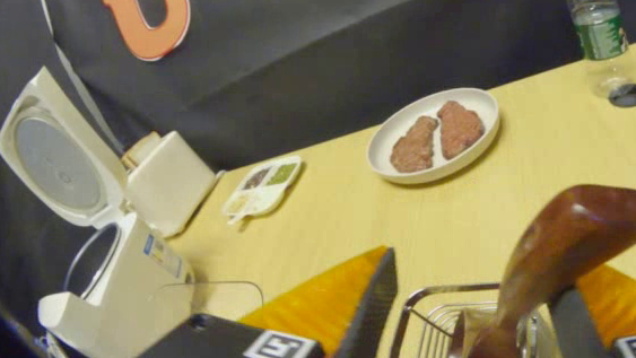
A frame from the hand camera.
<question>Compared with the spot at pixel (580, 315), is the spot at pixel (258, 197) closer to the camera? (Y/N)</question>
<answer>N</answer>
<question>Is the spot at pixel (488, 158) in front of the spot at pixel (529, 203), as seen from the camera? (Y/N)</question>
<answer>N</answer>
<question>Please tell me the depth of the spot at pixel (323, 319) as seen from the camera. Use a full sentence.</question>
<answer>The camera's distance to the spot at pixel (323, 319) comes out to 10.7 cm.</answer>
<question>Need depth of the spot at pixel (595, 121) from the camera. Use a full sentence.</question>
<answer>The estimated depth of the spot at pixel (595, 121) from the camera is 31.2 cm.</answer>
